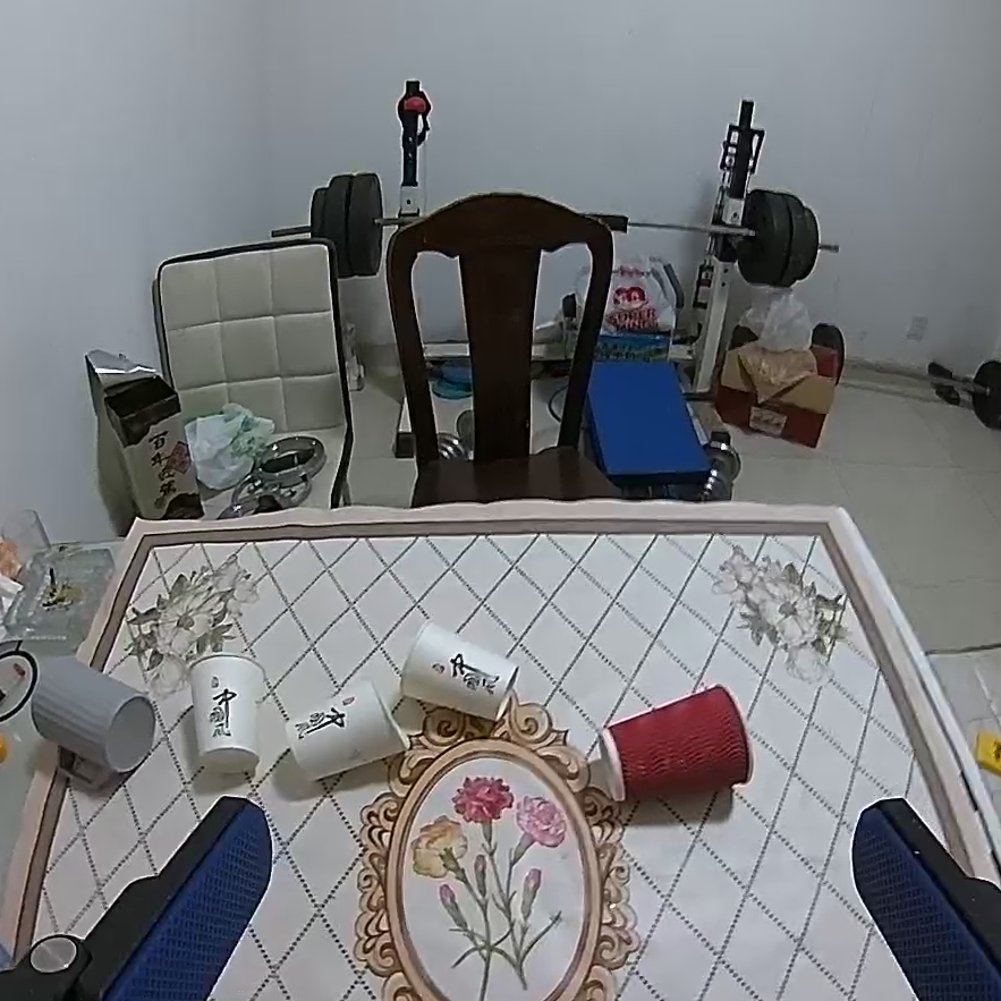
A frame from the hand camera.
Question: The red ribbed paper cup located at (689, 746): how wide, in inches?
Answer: 2.9 in, roughly.

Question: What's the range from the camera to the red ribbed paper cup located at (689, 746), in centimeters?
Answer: Approximately 53.4 cm.

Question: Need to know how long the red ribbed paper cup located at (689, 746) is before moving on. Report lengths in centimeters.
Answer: close to 11.3 cm

